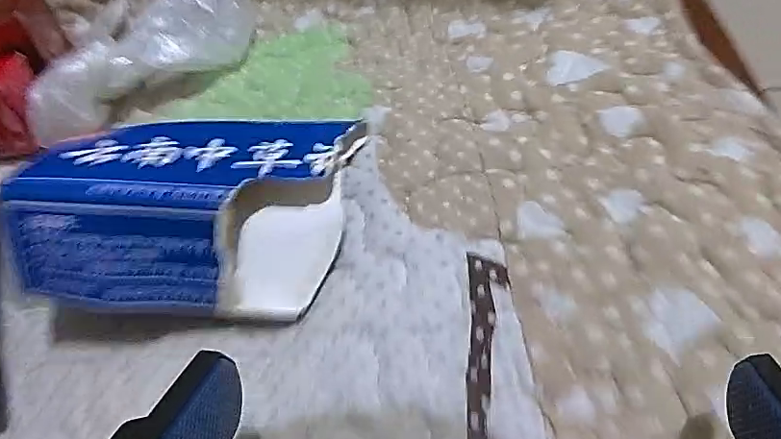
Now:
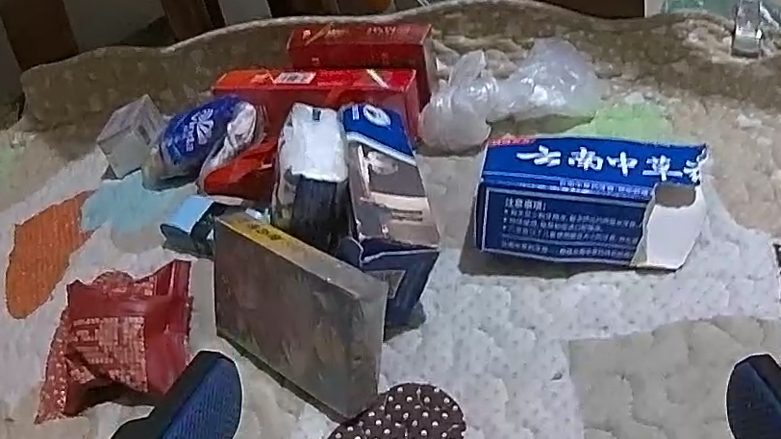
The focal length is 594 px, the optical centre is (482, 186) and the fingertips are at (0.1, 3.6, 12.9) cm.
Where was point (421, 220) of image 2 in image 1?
out of view
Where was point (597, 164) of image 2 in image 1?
[166, 158]
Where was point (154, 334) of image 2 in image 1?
out of view
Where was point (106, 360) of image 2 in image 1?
out of view
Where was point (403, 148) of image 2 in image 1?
out of view
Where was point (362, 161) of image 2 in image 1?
out of view
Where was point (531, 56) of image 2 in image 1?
out of view
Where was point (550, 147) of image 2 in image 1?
[117, 139]
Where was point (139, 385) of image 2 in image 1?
out of view
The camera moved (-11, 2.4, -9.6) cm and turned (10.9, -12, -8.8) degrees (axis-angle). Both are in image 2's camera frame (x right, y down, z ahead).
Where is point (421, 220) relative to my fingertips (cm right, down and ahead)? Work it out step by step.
In image 1: out of view, so can't triangulate
Depth ≈ 23.3 cm
Right of the camera = (x - centre x) · depth / focal length = (421 - 482) · 23.3 / 594 = -2.4 cm
Down from the camera = (y - centre y) · depth / focal length = (220 - 186) · 23.3 / 594 = 1.3 cm
From the fingertips = (right, down, depth) - fingertips = (-2.4, 1.3, 23.3) - (0.1, 3.6, 12.9) = (-2.5, -2.3, 10.4) cm
Would the fingertips close on that exact spot? no
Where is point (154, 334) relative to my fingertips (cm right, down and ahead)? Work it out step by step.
In image 1: out of view, so can't triangulate
Depth ≈ 22.3 cm
Right of the camera ≈ -14.2 cm
Down from the camera ≈ 6.4 cm
From the fingertips = (right, down, depth) - fingertips = (-14.2, 6.4, 22.3) - (0.1, 3.6, 12.9) = (-14.3, 2.8, 9.4) cm
Would the fingertips close on that exact spot? no
